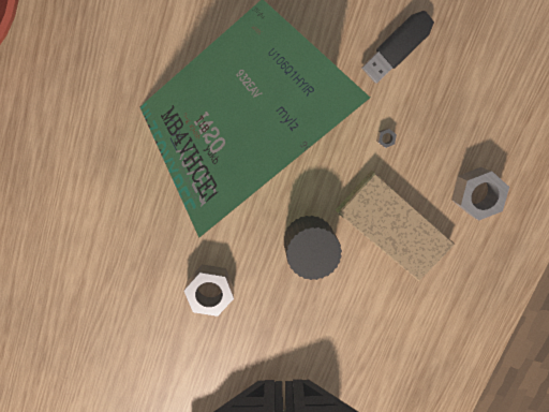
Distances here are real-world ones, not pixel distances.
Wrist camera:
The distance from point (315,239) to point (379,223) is 4.2 centimetres.
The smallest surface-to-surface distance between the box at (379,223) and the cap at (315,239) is 0.9 centimetres.
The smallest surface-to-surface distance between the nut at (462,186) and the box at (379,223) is 1.8 centimetres.
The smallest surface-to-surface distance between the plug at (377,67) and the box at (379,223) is 4.9 centimetres.
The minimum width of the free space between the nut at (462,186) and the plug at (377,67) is 7.5 centimetres.
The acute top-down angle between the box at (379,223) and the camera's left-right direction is 41 degrees.
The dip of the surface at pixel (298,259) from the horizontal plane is 0 degrees.
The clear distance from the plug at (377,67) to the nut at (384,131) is 2.6 centimetres.
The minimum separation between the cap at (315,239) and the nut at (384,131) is 5.5 centimetres.
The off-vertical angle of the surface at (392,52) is 90 degrees.
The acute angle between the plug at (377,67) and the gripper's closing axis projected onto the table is 43 degrees.
